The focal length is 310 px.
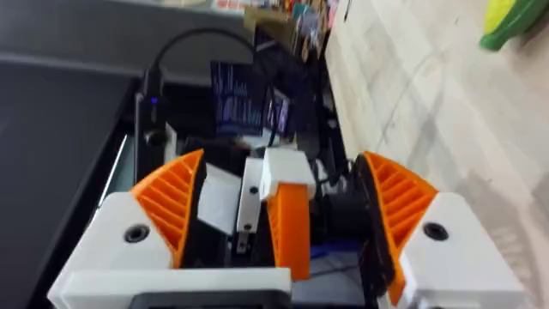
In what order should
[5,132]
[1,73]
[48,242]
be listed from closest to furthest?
1. [48,242]
2. [5,132]
3. [1,73]

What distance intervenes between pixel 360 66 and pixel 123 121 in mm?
3466

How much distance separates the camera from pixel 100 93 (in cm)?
338.4

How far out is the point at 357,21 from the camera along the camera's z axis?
63.2 cm

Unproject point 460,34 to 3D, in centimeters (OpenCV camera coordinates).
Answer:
(17.7, -11.2, 30.5)

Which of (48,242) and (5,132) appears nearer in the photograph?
(48,242)

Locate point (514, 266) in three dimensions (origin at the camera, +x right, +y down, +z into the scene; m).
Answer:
(0.166, 0.082, 0.220)

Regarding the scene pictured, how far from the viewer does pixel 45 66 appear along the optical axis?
11.154 feet

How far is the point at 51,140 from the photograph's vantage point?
9.316ft

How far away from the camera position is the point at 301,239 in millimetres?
210

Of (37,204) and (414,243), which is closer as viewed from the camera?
(414,243)

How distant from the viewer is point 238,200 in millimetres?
310

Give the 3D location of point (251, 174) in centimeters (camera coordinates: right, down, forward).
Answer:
(-2.3, 2.1, 27.3)

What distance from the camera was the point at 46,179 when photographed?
2.577 m

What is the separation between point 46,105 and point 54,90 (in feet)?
0.749

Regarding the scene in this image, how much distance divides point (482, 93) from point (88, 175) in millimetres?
3095

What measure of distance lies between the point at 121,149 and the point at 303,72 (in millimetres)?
3112

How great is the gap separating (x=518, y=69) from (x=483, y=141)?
60 mm

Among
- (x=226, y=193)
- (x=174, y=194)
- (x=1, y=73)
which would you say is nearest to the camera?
(x=174, y=194)

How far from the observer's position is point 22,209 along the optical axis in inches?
92.68

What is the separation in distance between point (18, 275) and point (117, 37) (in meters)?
2.312

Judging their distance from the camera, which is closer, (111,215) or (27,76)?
(111,215)

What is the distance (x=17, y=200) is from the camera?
7.858 ft
